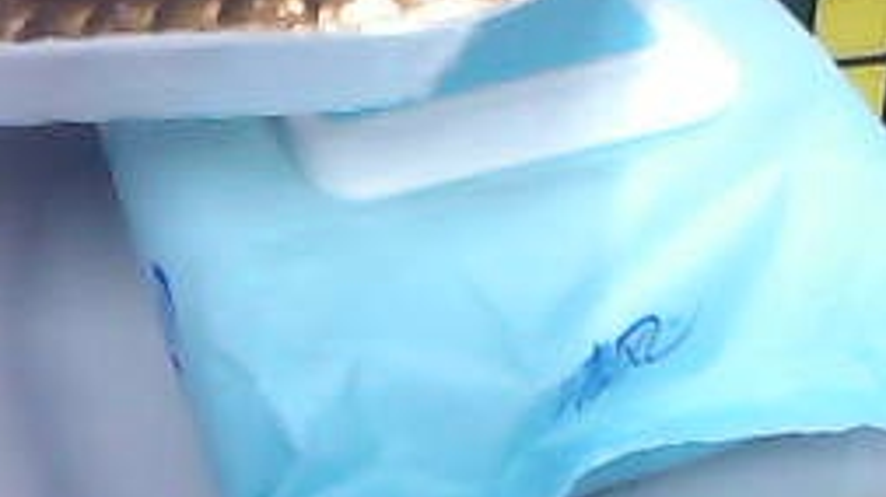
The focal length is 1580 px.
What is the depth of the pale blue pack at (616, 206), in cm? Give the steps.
True size ~ 11.8 cm
Opposite edges: (174, 354), (878, 119)
Size in pixels = sqrt((878 - 174)**2 + (354 - 119)**2) = 742 px
Depth = focal length * true size / size in pixels = 1580 * 11.8 / 742 = 25.1 cm
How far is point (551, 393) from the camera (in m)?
0.232
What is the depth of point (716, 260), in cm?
24.8
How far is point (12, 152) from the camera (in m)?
0.328
